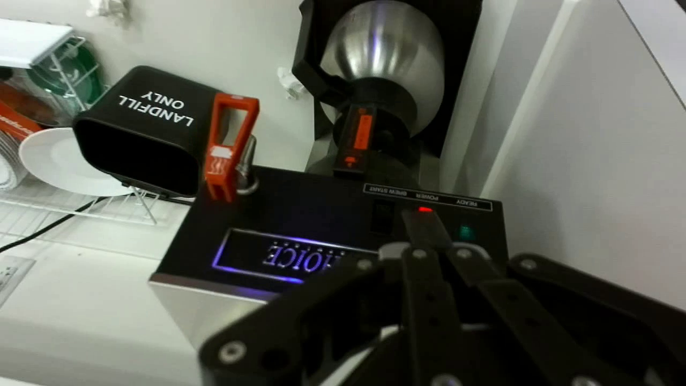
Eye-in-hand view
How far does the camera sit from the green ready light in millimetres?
~270 mm
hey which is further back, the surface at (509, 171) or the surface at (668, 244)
The surface at (509, 171)
